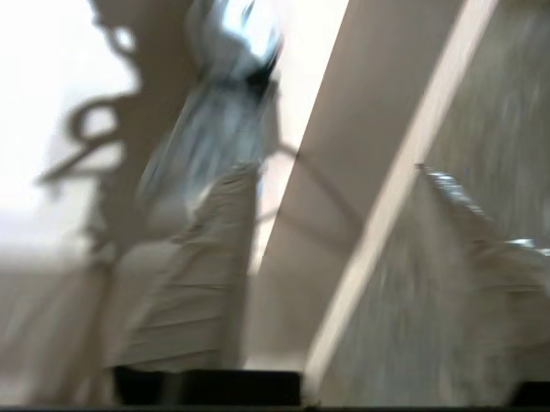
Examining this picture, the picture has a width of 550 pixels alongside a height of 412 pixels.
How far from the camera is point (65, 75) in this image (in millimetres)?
261

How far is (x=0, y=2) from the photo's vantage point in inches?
9.04

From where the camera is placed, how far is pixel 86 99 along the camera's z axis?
0.904 feet

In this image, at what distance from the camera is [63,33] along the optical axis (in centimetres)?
24.8

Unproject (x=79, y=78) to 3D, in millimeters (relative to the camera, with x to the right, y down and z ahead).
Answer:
(-122, -80, 266)

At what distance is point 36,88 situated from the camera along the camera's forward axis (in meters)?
0.26

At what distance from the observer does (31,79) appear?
0.835 feet

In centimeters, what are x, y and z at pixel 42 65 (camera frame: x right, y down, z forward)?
(-13.7, -8.4, 25.3)

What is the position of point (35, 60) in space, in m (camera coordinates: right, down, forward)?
(-0.139, -0.085, 0.250)

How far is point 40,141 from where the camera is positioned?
0.28 m

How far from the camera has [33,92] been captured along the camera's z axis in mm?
259

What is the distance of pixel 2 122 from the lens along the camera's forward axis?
0.857ft
